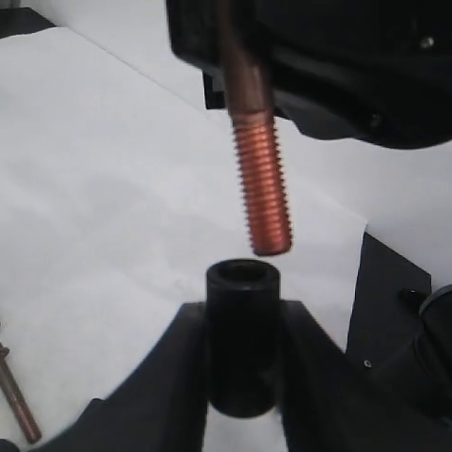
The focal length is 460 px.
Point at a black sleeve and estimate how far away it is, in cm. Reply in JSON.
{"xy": [244, 312], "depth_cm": 10.0}
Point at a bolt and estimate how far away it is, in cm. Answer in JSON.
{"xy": [16, 399], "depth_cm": 31.1}
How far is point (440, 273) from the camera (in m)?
0.636
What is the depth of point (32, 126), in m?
0.522
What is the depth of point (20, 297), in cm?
37.9
